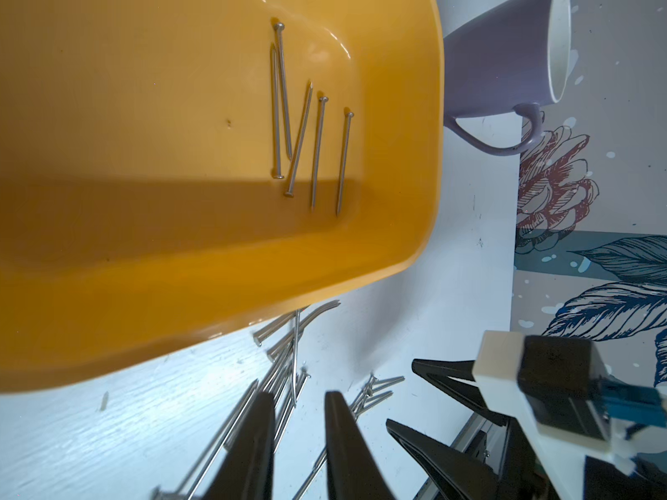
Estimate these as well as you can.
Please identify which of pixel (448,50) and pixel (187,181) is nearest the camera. pixel (187,181)
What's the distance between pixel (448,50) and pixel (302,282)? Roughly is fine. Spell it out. twenty-five centimetres
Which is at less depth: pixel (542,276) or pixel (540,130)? pixel (540,130)
